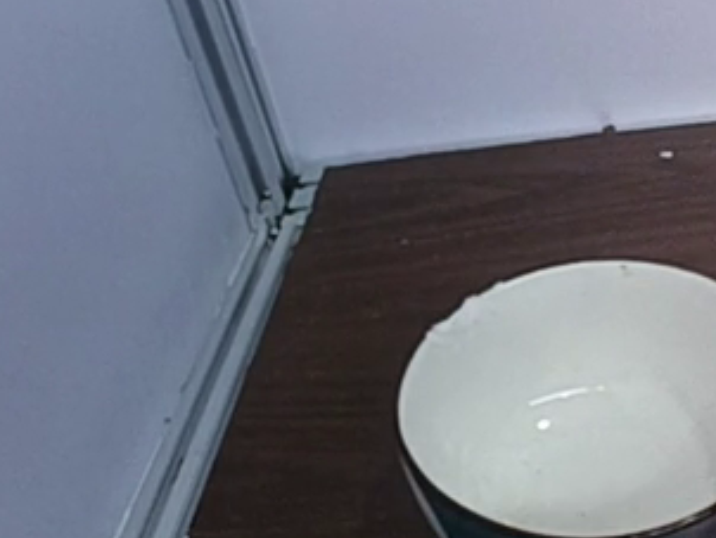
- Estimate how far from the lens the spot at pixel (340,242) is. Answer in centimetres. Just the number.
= 43.0
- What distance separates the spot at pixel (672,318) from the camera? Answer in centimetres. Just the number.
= 24.3
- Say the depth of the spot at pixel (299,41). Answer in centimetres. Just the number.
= 49.2
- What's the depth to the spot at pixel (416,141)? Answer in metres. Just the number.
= 0.519
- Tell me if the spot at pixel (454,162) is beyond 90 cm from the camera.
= no
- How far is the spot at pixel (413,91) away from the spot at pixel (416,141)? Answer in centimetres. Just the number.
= 3.5
